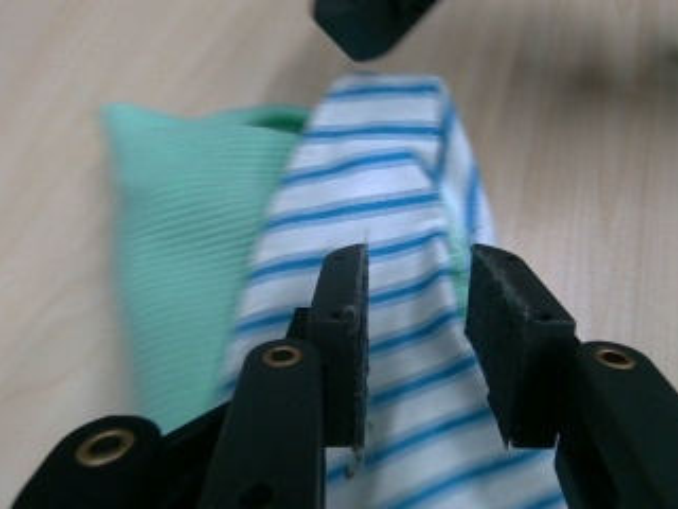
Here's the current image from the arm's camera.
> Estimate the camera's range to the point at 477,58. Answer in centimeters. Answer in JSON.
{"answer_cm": 22.7}
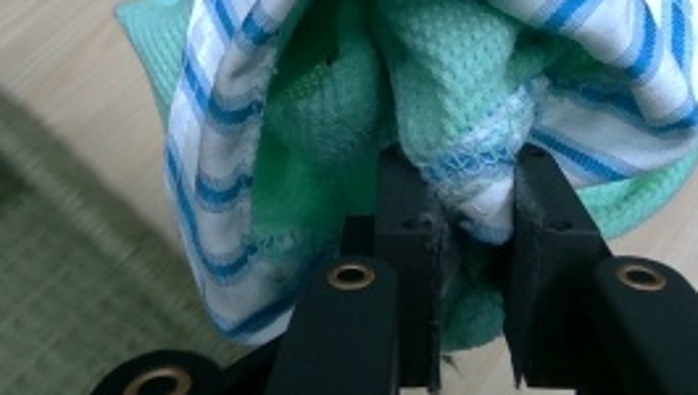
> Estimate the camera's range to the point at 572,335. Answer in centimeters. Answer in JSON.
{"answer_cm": 7.9}
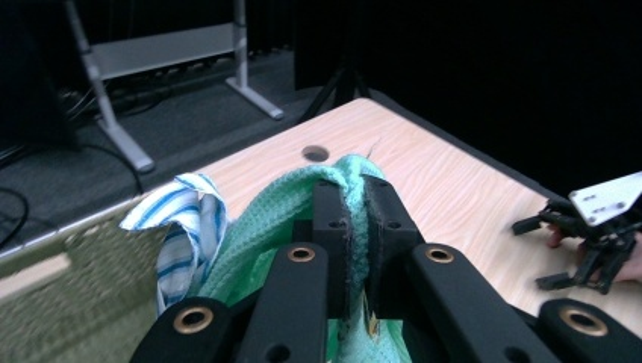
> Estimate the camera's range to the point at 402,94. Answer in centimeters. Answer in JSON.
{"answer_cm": 181.8}
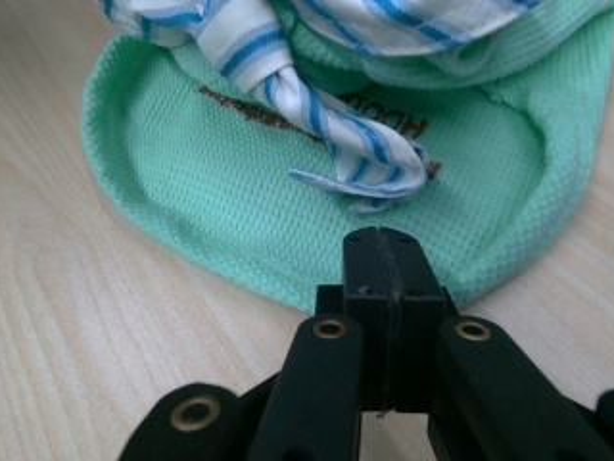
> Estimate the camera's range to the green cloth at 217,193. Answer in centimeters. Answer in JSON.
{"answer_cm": 14.4}
